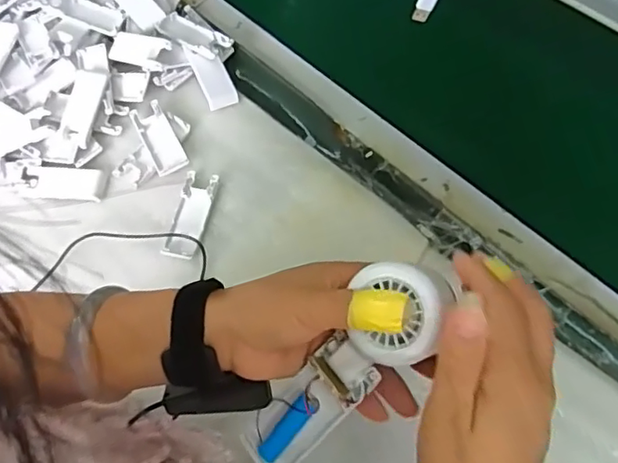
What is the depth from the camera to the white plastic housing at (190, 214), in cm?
64.1
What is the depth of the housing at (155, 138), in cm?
68.5
